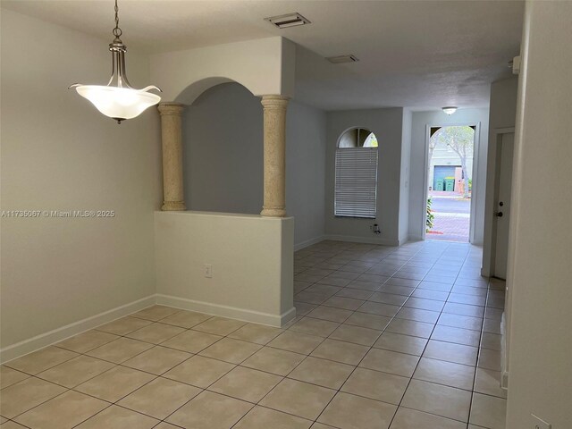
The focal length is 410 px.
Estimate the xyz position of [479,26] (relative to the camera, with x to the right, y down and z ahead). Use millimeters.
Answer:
(1563, -1519, 3283)

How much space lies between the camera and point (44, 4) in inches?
112

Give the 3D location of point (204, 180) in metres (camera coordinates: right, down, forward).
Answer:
(-1.13, -0.48, 5.61)

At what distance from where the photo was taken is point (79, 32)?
3445 millimetres

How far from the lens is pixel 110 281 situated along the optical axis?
3.87 metres

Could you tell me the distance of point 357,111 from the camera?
8.09m

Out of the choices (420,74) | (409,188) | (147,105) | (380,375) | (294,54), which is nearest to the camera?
(147,105)

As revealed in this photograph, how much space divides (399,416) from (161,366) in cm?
169

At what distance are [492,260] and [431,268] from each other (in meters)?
0.86

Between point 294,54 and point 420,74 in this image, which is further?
point 420,74

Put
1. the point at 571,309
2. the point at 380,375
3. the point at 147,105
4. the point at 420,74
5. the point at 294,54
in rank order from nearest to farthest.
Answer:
the point at 571,309
the point at 147,105
the point at 380,375
the point at 294,54
the point at 420,74

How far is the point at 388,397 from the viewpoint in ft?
8.53

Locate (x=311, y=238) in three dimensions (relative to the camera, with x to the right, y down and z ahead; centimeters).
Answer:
(51, 47, 806)

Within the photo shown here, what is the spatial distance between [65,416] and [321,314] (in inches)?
95.0

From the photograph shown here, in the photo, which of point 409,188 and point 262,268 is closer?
point 262,268

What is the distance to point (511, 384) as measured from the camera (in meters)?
1.61

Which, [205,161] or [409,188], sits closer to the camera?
[205,161]

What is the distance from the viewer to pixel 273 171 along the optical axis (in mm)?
3758

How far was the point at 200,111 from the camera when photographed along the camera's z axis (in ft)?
18.2

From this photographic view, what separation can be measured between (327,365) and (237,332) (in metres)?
0.96

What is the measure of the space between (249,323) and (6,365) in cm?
192

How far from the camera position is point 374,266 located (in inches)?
244

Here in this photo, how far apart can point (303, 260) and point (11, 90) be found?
4598mm
